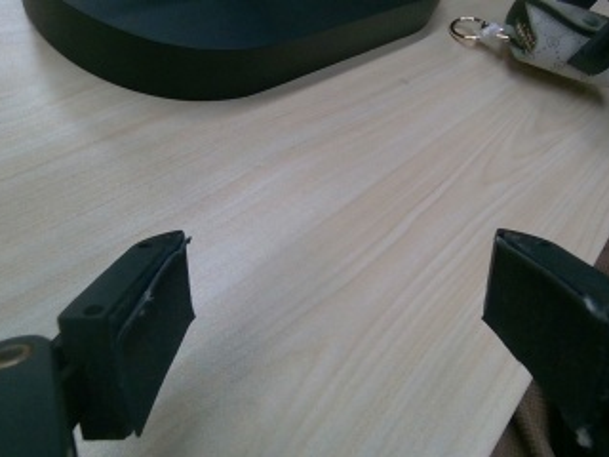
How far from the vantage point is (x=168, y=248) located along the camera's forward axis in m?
0.09

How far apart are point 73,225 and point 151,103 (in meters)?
0.07

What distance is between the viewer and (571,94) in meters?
0.32

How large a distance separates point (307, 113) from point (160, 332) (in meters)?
0.16

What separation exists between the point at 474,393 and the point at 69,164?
182 millimetres

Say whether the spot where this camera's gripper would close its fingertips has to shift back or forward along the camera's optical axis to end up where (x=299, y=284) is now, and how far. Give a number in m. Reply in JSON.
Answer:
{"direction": "forward", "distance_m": 0.050}

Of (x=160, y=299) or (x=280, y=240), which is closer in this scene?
(x=160, y=299)

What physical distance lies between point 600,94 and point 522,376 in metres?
0.28

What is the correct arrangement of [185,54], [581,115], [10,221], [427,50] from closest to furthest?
[10,221]
[185,54]
[427,50]
[581,115]

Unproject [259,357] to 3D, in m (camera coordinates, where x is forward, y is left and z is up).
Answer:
(0.144, 0.016, -0.045)

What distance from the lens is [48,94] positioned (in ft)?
0.57

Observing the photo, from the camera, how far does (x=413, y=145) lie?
230 millimetres

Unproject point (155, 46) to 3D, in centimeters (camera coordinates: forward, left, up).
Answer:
(16.9, 6.2, 7.5)

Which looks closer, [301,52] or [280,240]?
[280,240]

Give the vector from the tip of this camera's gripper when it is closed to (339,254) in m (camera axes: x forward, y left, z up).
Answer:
(0.063, -0.007, -0.003)

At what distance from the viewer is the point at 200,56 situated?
17.6cm

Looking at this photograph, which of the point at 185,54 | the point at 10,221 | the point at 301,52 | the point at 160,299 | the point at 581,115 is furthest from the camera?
the point at 581,115

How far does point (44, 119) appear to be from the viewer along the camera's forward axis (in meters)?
0.17

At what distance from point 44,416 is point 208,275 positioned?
0.10 metres

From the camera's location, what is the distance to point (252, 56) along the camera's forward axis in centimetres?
18.9

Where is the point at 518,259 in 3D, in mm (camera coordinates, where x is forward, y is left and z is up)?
(85, -44, -6)

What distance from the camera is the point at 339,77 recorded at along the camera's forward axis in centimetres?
24.2

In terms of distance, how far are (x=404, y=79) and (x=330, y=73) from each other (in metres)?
0.05

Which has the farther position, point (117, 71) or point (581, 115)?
point (581, 115)

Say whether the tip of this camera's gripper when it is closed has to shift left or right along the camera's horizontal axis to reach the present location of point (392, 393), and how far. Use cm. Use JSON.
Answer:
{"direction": "right", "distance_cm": 2.5}

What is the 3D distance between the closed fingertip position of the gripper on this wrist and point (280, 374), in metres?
0.06

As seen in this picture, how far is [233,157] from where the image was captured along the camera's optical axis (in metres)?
0.19
